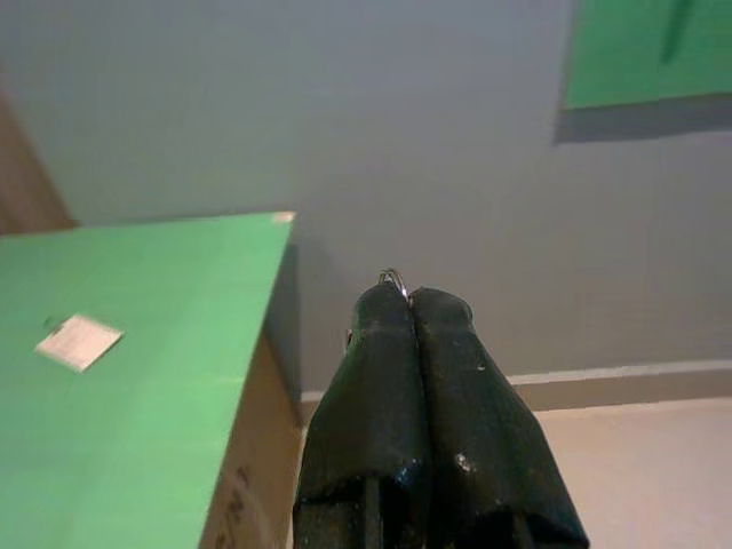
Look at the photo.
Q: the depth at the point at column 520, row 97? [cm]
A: approximately 56.7 cm
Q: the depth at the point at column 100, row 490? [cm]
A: approximately 35.7 cm
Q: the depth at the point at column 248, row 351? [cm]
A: approximately 45.0 cm
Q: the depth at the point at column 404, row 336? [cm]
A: approximately 7.6 cm
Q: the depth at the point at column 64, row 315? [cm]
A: approximately 50.9 cm
